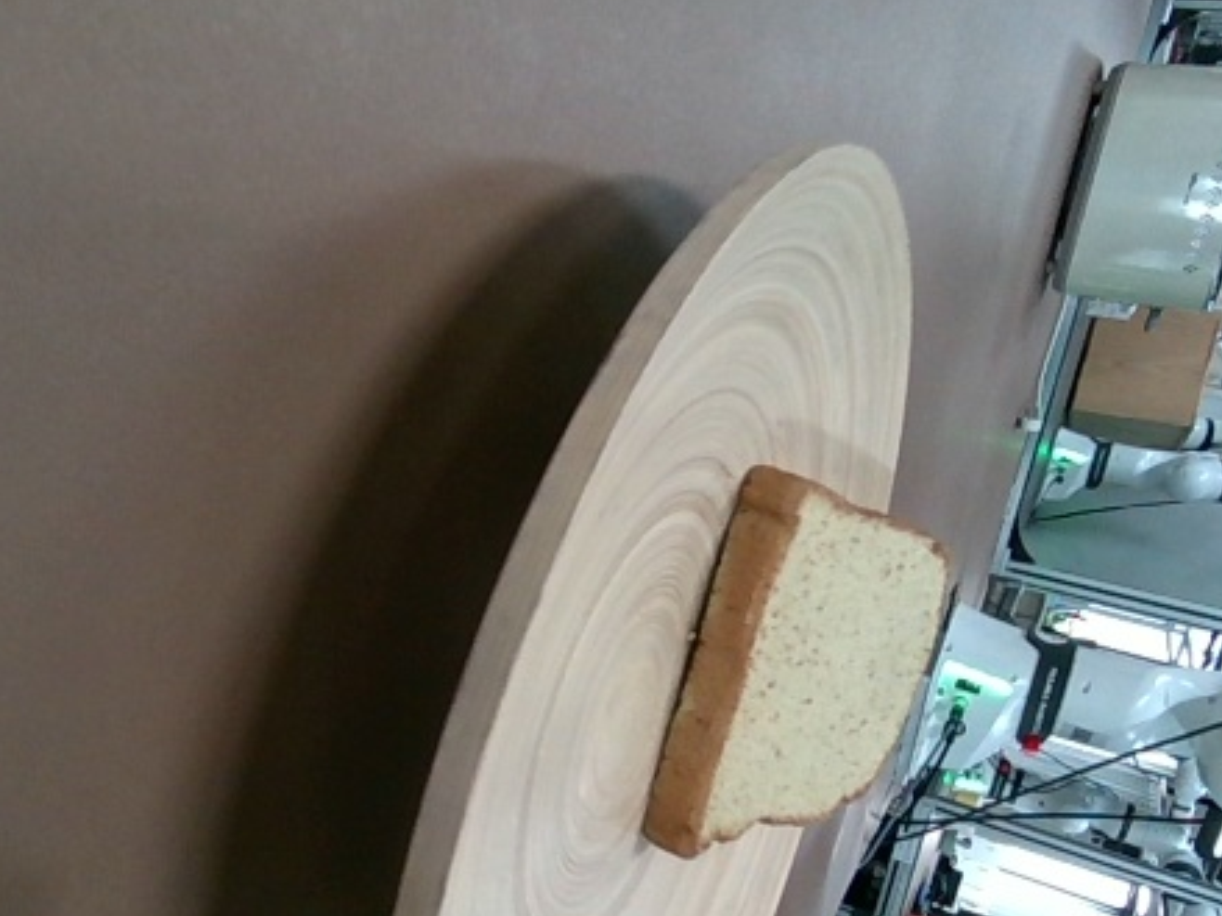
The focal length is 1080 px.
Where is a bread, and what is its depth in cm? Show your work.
Location: (816, 650)
Edge pixels: (758, 825), (856, 506)
Span in the image = sqrt((856 - 758)**2 + (825 - 506)**2) = 334 px
Physical span ~ 10.3 cm
Depth = focal length * physical span / span in the image = 1080 * 10.3 / 334 = 33.3 cm
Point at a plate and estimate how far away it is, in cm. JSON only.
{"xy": [569, 886], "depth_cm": 27.1}
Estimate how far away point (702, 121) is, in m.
0.263
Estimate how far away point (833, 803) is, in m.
0.377
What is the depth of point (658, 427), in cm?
22.2
